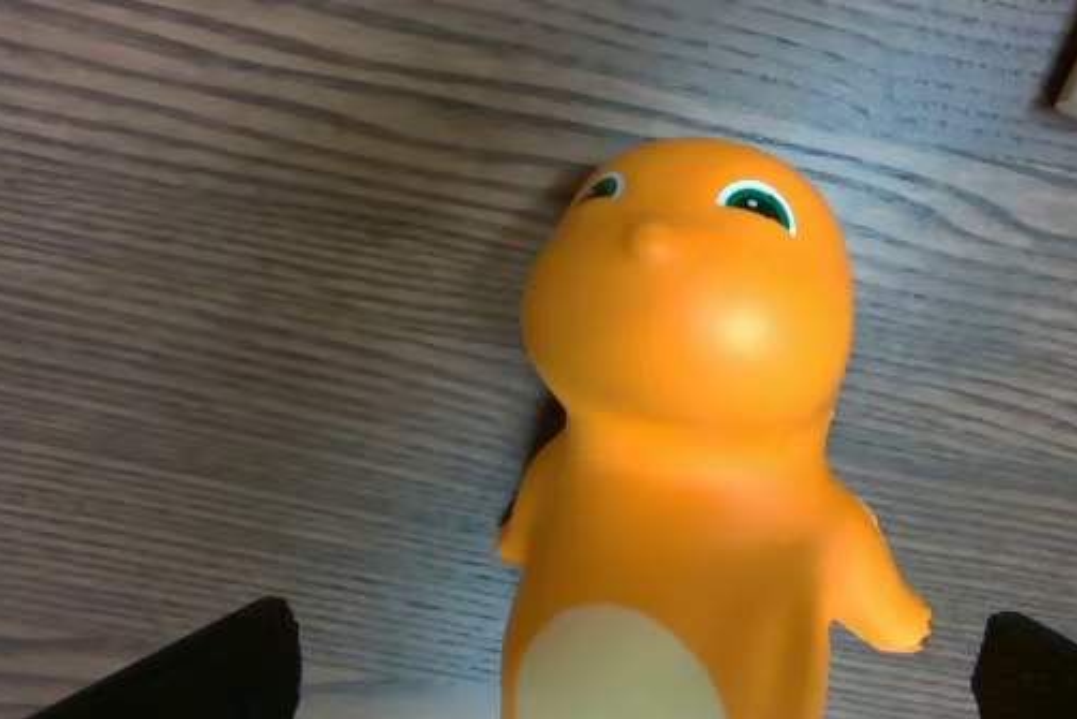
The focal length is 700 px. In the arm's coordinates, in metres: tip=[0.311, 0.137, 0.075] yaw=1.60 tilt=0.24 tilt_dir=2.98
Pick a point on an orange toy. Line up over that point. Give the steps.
Orange toy: pixel (694, 539)
Where the gripper would land: (629, 555)
Gap right in the image ≈ 0.011 m
Gap up in the image ≈ 0.003 m
Image right, in the arm's axes = (cos(yaw), sin(yaw)) = (cos(1.60), sin(1.60)) = (-0.029, 1.000)
Image up, in the arm's axes = (-sin(yaw), cos(yaw)) = (-1.000, -0.029)
Move = gap right × image right + gap up × image up = 0.011 × (-0.029, 1.000) + 0.003 × (-1.000, -0.029) = (-0.003, 0.011) m
Goal = tip + move = (0.311, 0.137) + (-0.003, 0.011) = (0.308, 0.148) m
Length of the move = √((-0.003)² + 0.011²) = 0.011 m
Lined up before the move (within 0.02 m)? 0.011 < 0.02, so yes
